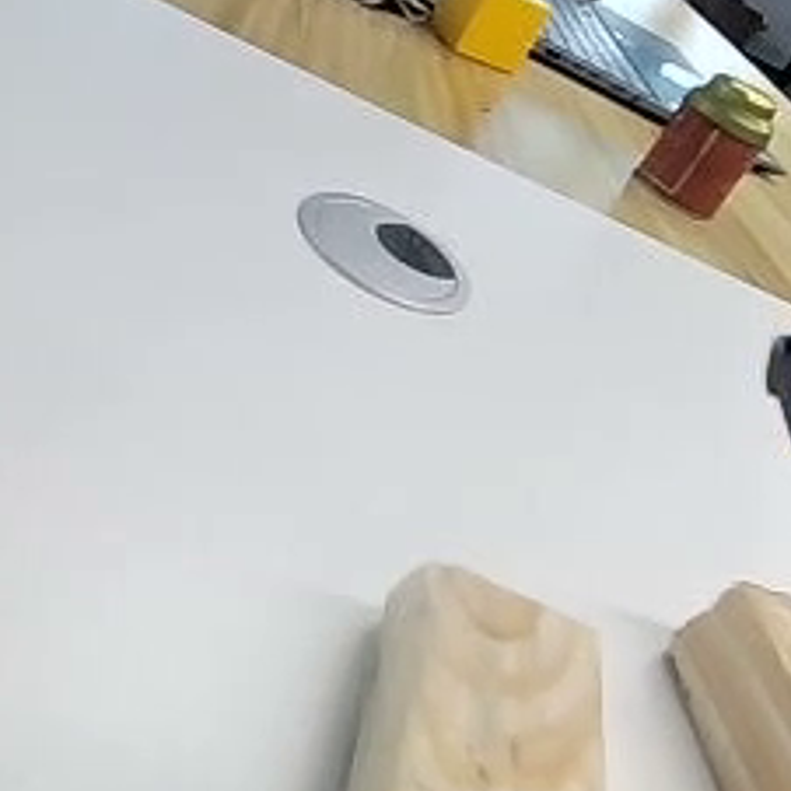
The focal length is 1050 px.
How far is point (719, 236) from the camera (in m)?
0.60
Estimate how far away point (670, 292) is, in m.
0.44
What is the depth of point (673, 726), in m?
0.22
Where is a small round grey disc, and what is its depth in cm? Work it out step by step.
Position in the image: (369, 239)
Endpoints: (307, 202), (461, 305)
Size in pixels = sqrt((461 - 307)^2 + (305 - 202)^2) = 185 px
True size: about 6.1 cm
Depth = focal length * true size / size in pixels = 1050 * 6.1 / 185 = 34.6 cm
